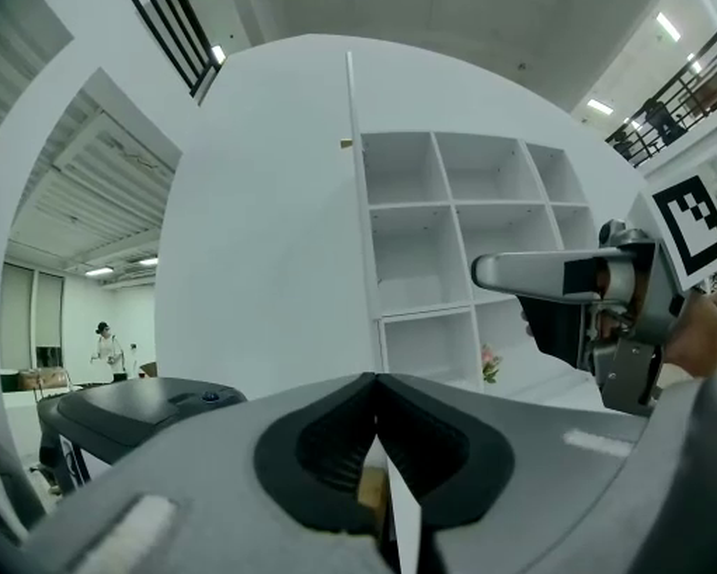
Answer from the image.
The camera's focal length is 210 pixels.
Q: Less than 1300 mm from the camera: is that where pixel (387,287) is? Write 1 for yes and 0 for no.
A: 1
Q: camera to pixel (528,277) longer than camera to pixel (293,195)? Write 1 for yes and 0 for no.
A: 0
Q: At what distance from the camera does pixel (498,270) appear? No need to be exact.
A: The camera is separated from pixel (498,270) by 126 mm.
Q: Tell me the distance from the viewpoint to pixel (326,141). No need to be exact.
A: Pixel (326,141) sits 922 mm from the camera.
Q: How far into the scene is pixel (524,207), counting from the camera? No need to be exact.
A: Pixel (524,207) has a depth from the camera of 607 mm.
